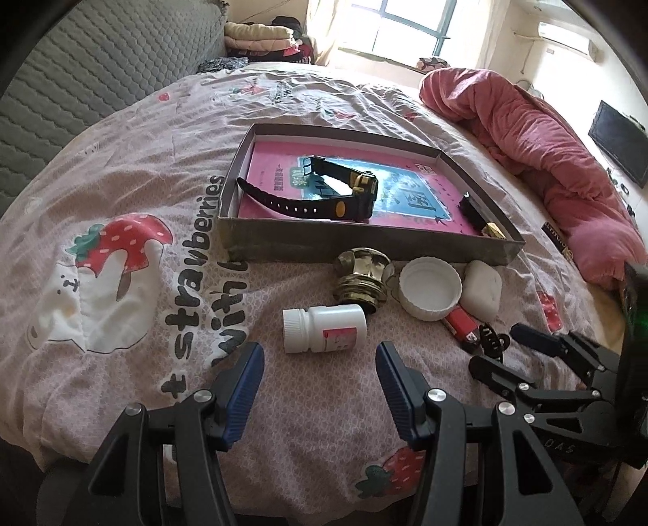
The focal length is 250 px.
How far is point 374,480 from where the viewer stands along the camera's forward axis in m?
0.112

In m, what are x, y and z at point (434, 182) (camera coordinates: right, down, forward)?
(0.161, -0.144, 0.309)

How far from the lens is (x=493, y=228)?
222 mm

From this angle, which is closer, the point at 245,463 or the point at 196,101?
the point at 245,463

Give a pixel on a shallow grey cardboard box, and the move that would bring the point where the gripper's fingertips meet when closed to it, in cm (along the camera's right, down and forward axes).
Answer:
[365, 241], offset (3.1, -6.5, 4.5)

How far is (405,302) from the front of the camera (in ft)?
0.570

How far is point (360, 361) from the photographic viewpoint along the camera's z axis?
0.148m

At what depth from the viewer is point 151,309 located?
0.429 ft

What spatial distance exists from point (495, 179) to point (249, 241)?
1.977ft

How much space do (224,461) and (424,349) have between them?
0.474ft

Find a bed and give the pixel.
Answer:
(122, 170)

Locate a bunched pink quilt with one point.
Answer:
(547, 162)

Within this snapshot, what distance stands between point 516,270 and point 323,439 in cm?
27.8

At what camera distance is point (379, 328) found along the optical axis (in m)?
0.165

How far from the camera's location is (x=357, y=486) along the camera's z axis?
0.356 ft

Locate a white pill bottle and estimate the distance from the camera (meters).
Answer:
(324, 328), 0.133 meters

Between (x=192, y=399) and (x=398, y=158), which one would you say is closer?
(x=192, y=399)

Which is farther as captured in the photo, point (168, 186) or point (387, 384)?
point (168, 186)

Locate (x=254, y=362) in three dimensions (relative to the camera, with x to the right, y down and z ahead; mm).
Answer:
(-29, 34, 101)

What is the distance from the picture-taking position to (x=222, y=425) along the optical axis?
0.212 ft

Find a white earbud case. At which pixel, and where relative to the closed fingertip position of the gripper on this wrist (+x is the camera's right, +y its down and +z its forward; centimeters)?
(481, 293), offset (14.1, -2.5, 5.7)

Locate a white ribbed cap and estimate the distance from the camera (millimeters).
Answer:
(430,289), 175 millimeters

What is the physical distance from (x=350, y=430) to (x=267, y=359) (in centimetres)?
6.3
